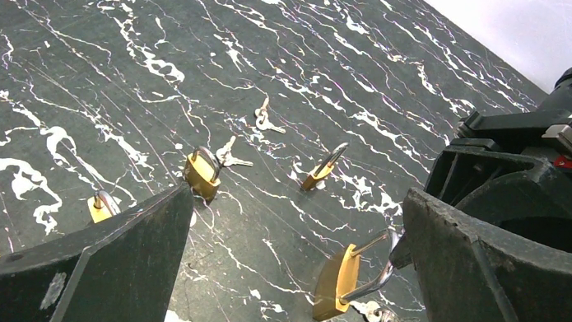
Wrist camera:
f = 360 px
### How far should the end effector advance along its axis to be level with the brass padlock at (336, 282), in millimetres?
~19 millimetres.

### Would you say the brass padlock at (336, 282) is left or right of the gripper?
Right.

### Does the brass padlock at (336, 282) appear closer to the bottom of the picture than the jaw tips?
Yes.

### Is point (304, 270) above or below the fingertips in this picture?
Below.

